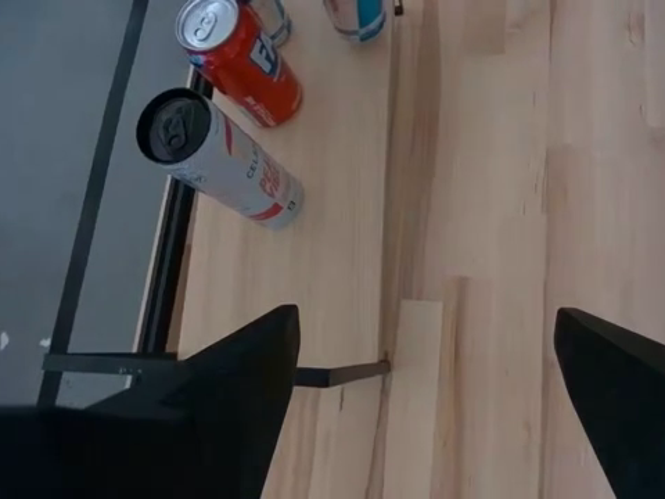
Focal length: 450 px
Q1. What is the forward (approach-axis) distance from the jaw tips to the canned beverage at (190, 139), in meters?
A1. 0.203 meters

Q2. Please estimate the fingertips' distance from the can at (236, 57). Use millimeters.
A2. 337 millimeters

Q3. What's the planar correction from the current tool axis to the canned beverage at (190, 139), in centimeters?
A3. 14.6 centimeters left / 2.6 centimeters up

